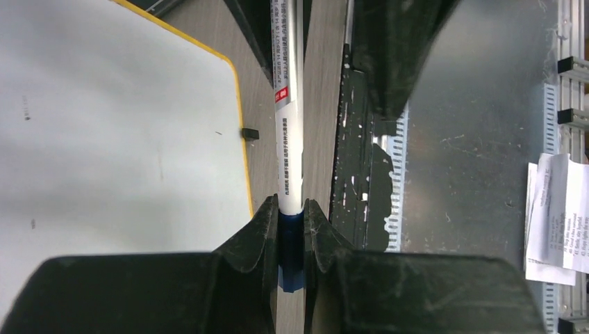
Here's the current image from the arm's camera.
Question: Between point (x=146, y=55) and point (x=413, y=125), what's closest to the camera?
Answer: point (x=146, y=55)

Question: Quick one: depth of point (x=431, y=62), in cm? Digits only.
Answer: 55

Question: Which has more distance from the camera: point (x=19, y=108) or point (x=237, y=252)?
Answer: point (x=19, y=108)

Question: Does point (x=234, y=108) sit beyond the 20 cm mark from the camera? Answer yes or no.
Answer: yes

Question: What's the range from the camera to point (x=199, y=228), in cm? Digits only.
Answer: 31

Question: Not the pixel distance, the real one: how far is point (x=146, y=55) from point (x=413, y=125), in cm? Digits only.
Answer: 43

